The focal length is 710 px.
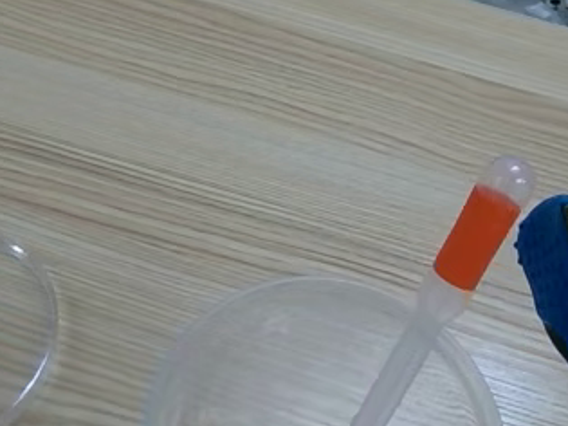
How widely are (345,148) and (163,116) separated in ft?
0.282

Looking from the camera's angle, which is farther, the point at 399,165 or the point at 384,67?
the point at 384,67

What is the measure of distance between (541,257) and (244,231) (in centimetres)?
19.2

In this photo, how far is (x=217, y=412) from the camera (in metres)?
0.195

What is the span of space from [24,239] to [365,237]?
137 millimetres

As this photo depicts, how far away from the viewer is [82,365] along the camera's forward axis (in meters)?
0.248

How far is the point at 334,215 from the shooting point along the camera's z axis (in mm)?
305

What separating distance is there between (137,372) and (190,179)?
92 millimetres

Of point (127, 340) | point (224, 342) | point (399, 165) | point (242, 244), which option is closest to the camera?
point (224, 342)

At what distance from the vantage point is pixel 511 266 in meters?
0.299

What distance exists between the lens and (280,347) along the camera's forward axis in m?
0.183

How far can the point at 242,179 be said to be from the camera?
1.020ft

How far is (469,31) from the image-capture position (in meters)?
0.402

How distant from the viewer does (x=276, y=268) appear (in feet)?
0.931

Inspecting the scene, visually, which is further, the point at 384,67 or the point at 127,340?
the point at 384,67

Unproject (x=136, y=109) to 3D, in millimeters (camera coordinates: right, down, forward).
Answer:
(-69, -48, 329)

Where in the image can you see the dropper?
(410, 370)

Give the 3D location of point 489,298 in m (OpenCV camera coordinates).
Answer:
(0.084, 0.035, 0.288)
